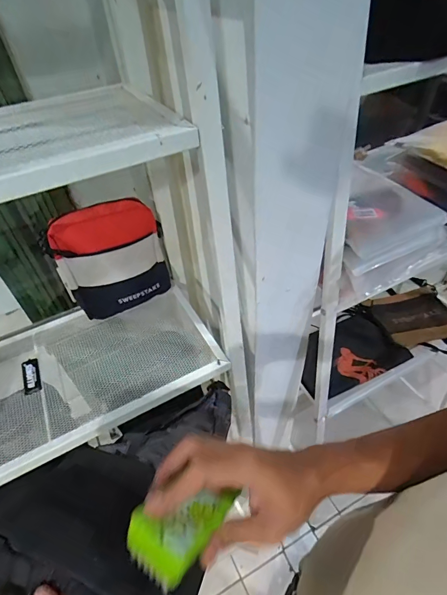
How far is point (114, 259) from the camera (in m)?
0.551
